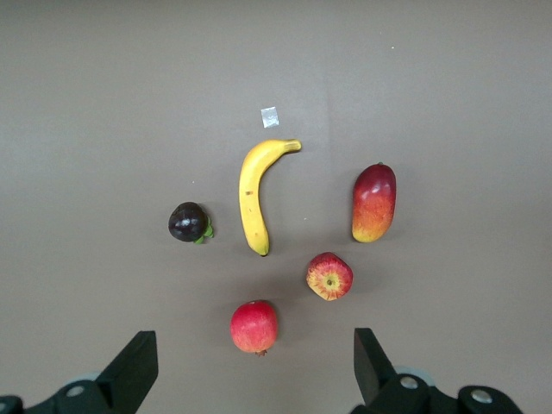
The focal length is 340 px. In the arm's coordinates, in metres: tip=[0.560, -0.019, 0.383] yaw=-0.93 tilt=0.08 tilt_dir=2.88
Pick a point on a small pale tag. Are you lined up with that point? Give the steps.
Small pale tag: at (269, 117)
Spot straight below the gripper: (287, 216)
Offset right in the image ≈ -0.026 m
Offset up in the image ≈ 0.159 m
Image right, in the arm's axes = (cos(yaw), sin(yaw)) = (cos(-0.93), sin(-0.93)) = (0.598, -0.802)
Image up, in the arm's axes = (-sin(yaw), cos(yaw)) = (0.802, 0.598)
Move = offset right * image right + offset up * image up = -0.026 * (0.598, -0.802) + 0.159 * (0.802, 0.598) = (0.112, 0.116) m
Target = tip + move = (0.560, -0.019) + (0.112, 0.116) = (0.672, 0.097) m
Distance to move = sqrt(0.112^2 + 0.116^2) = 0.161 m
Lined up (within 0.02 m)? 0.161 >= 0.02, so no
